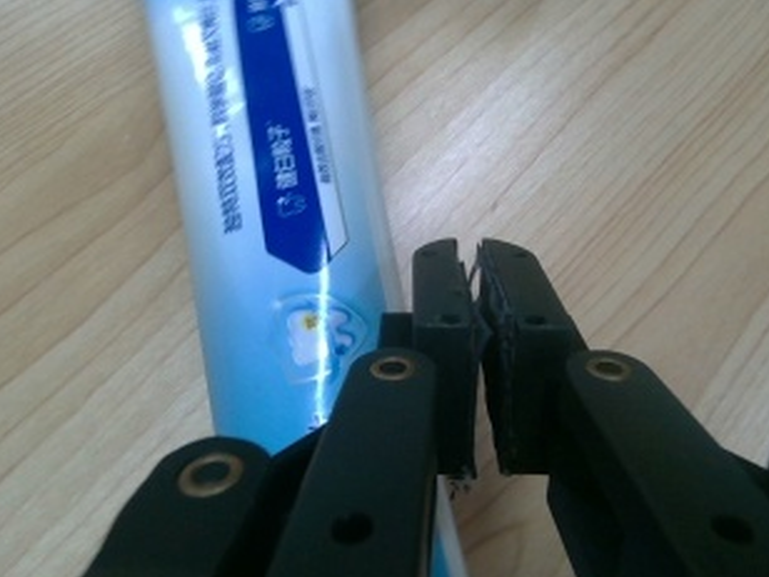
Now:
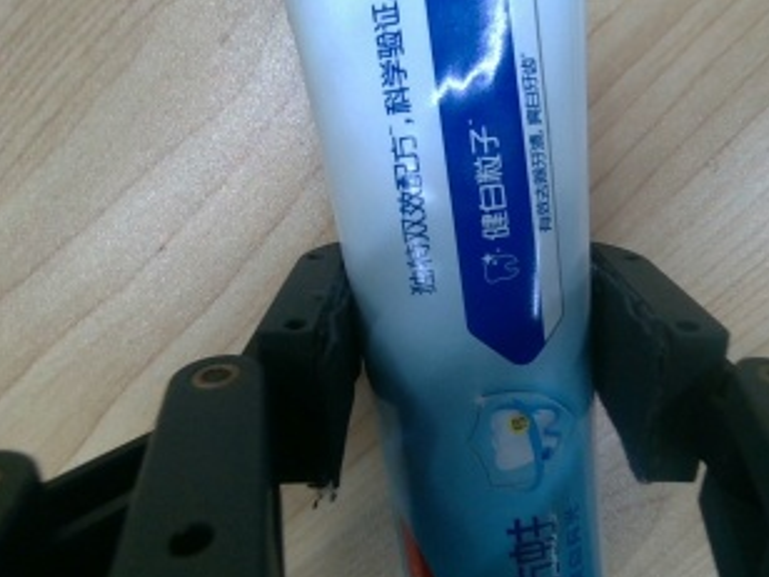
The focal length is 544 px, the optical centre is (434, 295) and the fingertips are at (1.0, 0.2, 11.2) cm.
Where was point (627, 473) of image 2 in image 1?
[495, 465]
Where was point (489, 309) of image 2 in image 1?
[285, 237]
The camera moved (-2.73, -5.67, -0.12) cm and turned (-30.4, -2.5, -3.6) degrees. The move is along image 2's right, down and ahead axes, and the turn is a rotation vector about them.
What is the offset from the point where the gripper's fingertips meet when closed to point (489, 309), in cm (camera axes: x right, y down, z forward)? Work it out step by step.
Match in image 1: (285, 237)
Lens distortion: small
Without the rotation = (285, 237) rotated by (30.4, 2.5, 3.6) degrees = (294, -116)
Parallax in y = -116 - 309 = -425 px
Pixels from centre = -116 - 295 = -411 px
Depth = (focal length * move down - pixels from centre * move ahead) / parallax = (544 * (-5.67) - (-411) * (-0.12)) / (-425) = (-3084.48 - 49.32) / (-425) = -3133.8 / (-425) = 7.4 cm
Right of the camera = (x - centre x) * depth / focal length = (489 - 434) * 7.4 / 544 = 0.7 cm
Down from the camera = (y - centre y) * depth / focal length = (309 - 295) * 7.4 / 544 = 0.2 cm
From the fingertips = (right, down, depth) - fingertips = (0.7, 0.2, 7.4) - (1.0, 0.2, 11.2) = (-0.3, 0.0, -3.8) cm
Would closing now pinch that exact spot? maybe
